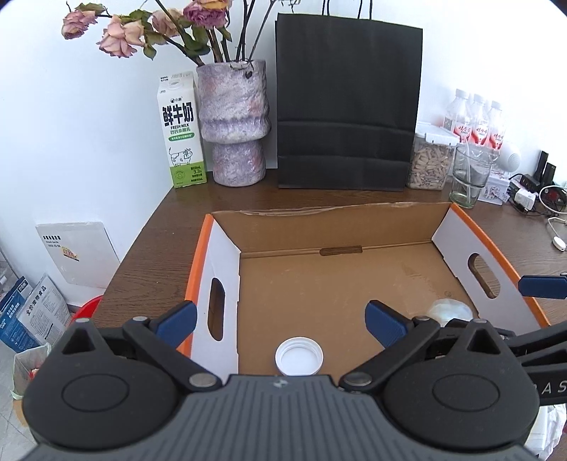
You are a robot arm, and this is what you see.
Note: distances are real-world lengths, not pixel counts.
<question>Now find how far the spot at (386, 126) is from the spot at (361, 99). Reply in plain English.</question>
<answer>That's roughly 67 mm.</answer>
<question>Now find how far the spot at (304, 83) is from the spot at (92, 79). Reply in plain English.</question>
<answer>That's roughly 530 mm.</answer>
<question>Now find how far the spot at (222, 100) is from the spot at (274, 362). Reply in plain English.</question>
<answer>That's roughly 396 mm.</answer>
<question>how far away is the spot at (92, 79) from the camera in this shot
Reply in plain English.</question>
<answer>Its depth is about 443 mm.</answer>
